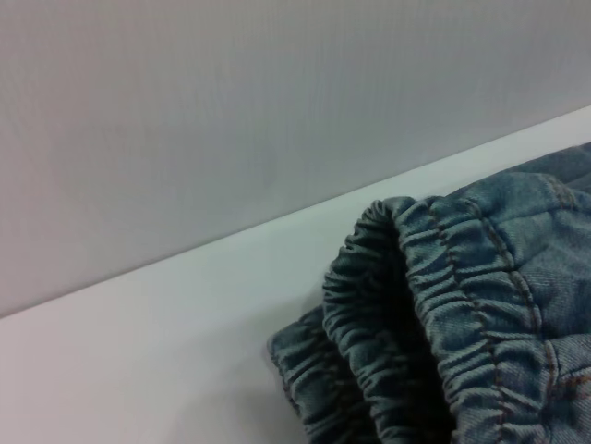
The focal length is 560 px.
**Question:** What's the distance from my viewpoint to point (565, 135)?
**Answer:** 0.36 m

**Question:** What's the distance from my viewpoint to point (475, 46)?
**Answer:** 0.30 m

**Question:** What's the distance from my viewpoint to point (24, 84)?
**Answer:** 0.22 m

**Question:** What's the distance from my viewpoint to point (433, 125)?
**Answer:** 0.33 m

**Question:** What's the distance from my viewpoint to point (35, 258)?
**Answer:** 0.28 m

